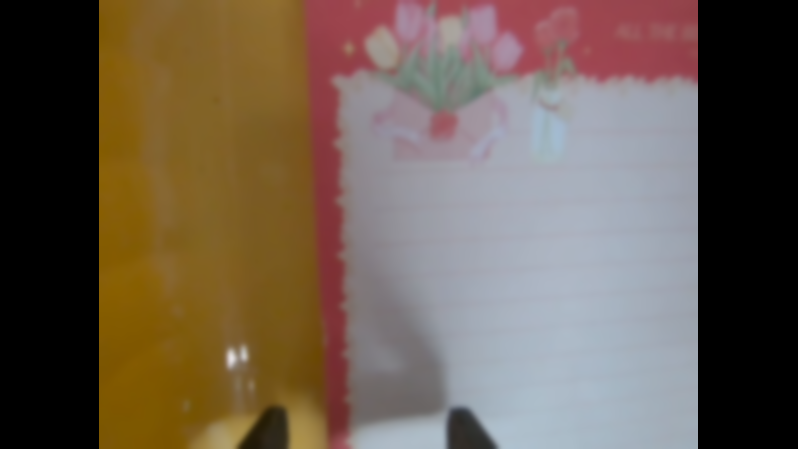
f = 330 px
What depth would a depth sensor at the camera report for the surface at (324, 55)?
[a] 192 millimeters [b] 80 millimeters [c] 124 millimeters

b

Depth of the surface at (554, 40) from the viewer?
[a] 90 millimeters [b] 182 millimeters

a

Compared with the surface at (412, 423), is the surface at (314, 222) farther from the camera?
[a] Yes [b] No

b

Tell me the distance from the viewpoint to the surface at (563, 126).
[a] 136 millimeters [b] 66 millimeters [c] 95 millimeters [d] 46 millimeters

c

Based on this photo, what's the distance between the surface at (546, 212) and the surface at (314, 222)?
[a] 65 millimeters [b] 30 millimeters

a

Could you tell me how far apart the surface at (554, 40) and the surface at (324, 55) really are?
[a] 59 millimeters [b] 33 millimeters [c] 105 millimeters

a

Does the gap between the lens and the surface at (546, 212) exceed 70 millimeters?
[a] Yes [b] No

a

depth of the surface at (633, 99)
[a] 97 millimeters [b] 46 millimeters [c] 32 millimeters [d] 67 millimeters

a

